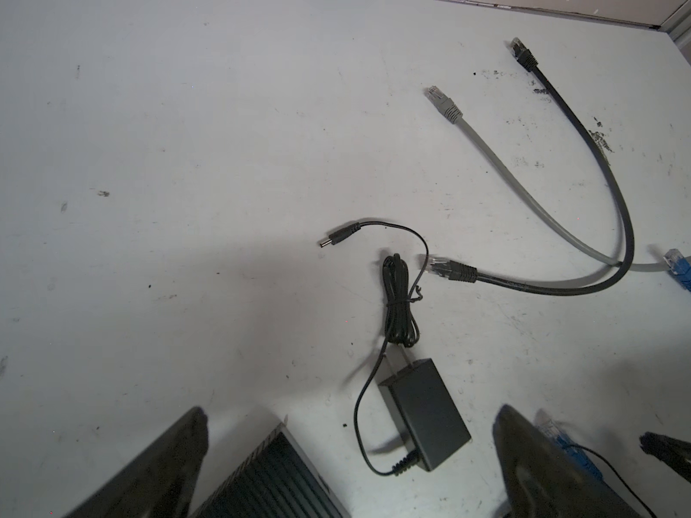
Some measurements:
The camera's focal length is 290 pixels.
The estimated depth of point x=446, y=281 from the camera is 237 mm.
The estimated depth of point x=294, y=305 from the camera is 207 mm.
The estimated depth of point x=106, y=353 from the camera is 177 mm.
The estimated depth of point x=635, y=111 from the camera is 378 mm.
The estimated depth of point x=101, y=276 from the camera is 190 mm.
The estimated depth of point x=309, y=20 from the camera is 311 mm.
